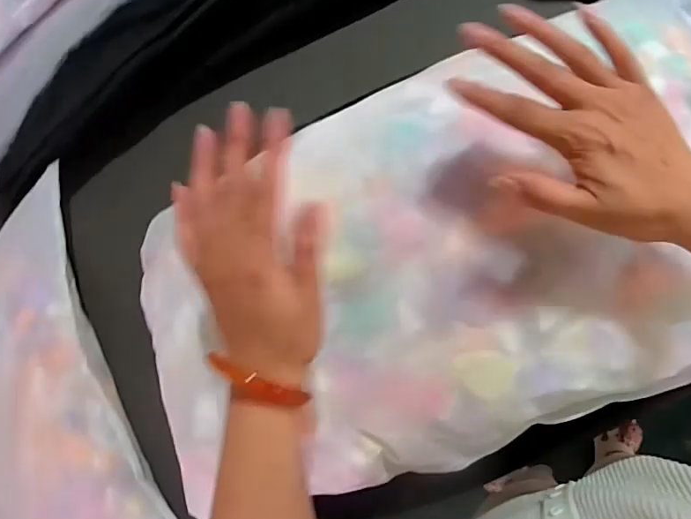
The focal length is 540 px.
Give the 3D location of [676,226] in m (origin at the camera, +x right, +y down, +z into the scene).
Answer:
(0.173, -0.021, 0.249)

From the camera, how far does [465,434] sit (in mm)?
365

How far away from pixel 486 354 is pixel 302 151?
21.2 cm

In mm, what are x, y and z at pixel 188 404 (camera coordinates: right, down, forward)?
(-140, 122, 449)

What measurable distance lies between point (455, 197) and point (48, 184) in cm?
63.2

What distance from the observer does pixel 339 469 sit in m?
0.422

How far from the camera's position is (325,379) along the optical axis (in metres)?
0.412

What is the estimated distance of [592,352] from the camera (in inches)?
12.94

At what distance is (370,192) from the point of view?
0.385 meters

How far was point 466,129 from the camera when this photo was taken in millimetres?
355

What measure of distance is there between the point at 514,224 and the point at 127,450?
1.704ft

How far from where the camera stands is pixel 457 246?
35.1 centimetres

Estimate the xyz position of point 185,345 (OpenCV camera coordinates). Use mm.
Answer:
(-141, 71, 453)

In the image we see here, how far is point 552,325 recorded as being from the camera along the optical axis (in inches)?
13.10

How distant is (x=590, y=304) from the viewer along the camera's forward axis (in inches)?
12.81
